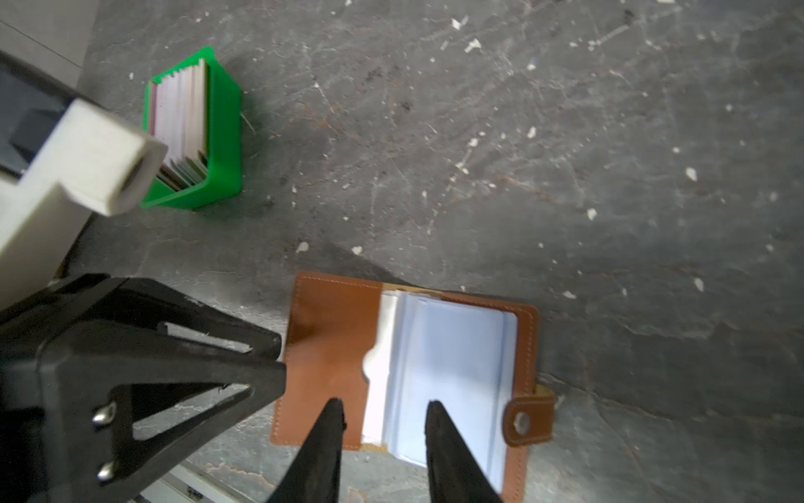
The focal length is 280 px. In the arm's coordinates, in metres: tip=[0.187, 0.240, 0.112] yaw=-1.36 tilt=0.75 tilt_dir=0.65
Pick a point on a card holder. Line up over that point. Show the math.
Card holder: pixel (336, 304)
Spot straight below the gripper: (435, 364)
Error right in the picture ≈ -0.060 m
Error up in the picture ≈ 0.035 m
Picture right, in the arm's axes = (cos(yaw), sin(yaw)) = (cos(-1.36), sin(-1.36)) = (0.209, -0.978)
Picture up, in the arm's axes = (-sin(yaw), cos(yaw)) = (0.978, 0.209)
Move = error right × picture right + error up × picture up = -0.060 × (0.209, -0.978) + 0.035 × (0.978, 0.209) = (0.022, 0.066) m
Goal = tip + move = (0.187, 0.240) + (0.022, 0.066) = (0.209, 0.306) m
Length of the move = √(0.022² + 0.066²) = 0.070 m
Lined up before the move (within 0.02 m)? 0.070 ≥ 0.02, so no
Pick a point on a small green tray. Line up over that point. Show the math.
Small green tray: pixel (222, 185)
Spot straight below the gripper: (435, 364)
Error right in the picture ≈ -0.184 m
Error up in the picture ≈ 0.136 m
Picture right, in the arm's axes = (cos(yaw), sin(yaw)) = (cos(-1.36), sin(-1.36)) = (0.209, -0.978)
Picture up, in the arm's axes = (-sin(yaw), cos(yaw)) = (0.978, 0.209)
Move = error right × picture right + error up × picture up = -0.184 × (0.209, -0.978) + 0.136 × (0.978, 0.209) = (0.095, 0.208) m
Goal = tip + move = (0.187, 0.240) + (0.095, 0.208) = (0.282, 0.448) m
Length of the move = √(0.095² + 0.208²) = 0.229 m
Lined up before the move (within 0.02 m)? 0.229 ≥ 0.02, so no
